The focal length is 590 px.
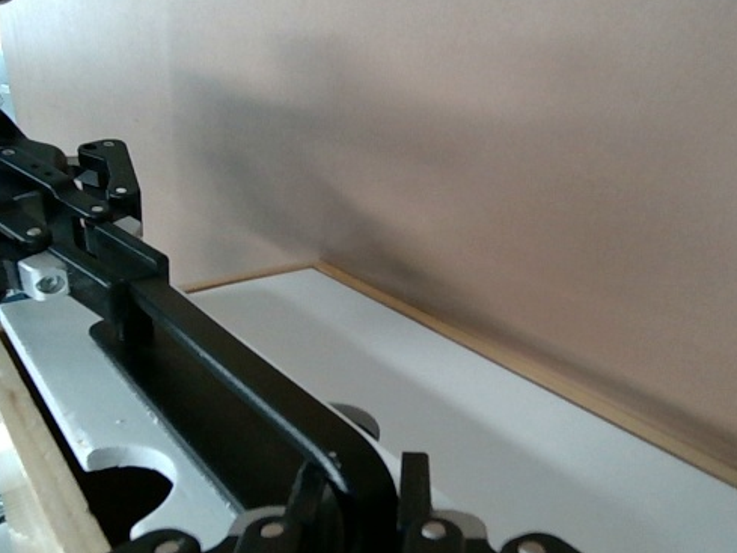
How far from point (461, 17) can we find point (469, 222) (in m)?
0.100

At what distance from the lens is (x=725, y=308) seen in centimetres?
20.7

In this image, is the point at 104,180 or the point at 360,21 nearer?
the point at 104,180

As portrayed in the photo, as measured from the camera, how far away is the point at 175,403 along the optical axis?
0.204 m

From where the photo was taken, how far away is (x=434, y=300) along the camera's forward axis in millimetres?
333

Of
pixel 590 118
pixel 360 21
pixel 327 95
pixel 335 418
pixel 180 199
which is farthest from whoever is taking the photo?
pixel 180 199

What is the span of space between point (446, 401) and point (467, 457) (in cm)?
3.7

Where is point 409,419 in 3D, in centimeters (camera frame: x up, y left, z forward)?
(-6.0, -1.7, 24.5)

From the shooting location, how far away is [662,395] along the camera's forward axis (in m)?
0.234

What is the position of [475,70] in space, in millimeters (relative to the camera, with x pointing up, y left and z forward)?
(99, -52, 277)

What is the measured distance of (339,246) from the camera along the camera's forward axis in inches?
15.62

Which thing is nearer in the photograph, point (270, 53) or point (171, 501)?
point (171, 501)

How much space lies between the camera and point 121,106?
0.678 m

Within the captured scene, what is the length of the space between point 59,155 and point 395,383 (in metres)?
0.202

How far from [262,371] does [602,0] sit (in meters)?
0.189

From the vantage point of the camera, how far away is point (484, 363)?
0.933 feet

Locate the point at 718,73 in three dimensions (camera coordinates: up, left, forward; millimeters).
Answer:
(71, -122, 194)

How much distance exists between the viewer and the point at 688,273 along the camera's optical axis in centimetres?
21.6

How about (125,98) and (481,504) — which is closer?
(481,504)

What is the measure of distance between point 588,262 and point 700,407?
0.073m

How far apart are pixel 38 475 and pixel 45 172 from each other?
143mm

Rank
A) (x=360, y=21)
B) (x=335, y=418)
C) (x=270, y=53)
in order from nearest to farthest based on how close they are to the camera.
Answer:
(x=335, y=418) → (x=360, y=21) → (x=270, y=53)

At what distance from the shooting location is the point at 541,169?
259mm
